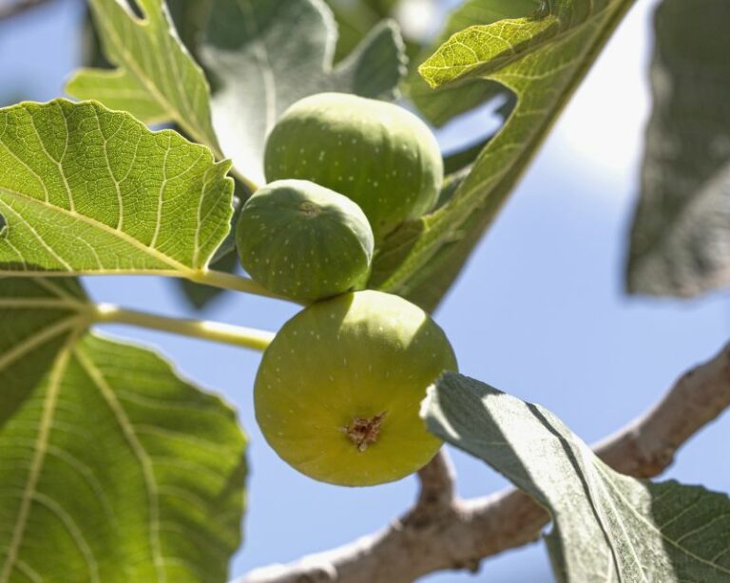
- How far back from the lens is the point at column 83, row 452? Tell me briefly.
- Roughly 0.511 meters.
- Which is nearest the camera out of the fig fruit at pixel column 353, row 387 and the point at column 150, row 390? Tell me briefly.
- The fig fruit at pixel column 353, row 387, it seems.
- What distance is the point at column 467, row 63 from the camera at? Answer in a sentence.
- The camera is 0.396 meters from the point at column 467, row 63.
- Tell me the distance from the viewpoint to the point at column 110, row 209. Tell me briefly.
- Around 0.408 meters.
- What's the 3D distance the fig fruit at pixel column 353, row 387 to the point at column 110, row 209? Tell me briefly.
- Somewhere around 0.076 meters.
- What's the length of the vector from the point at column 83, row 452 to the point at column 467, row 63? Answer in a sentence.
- I'd say 0.185 meters.
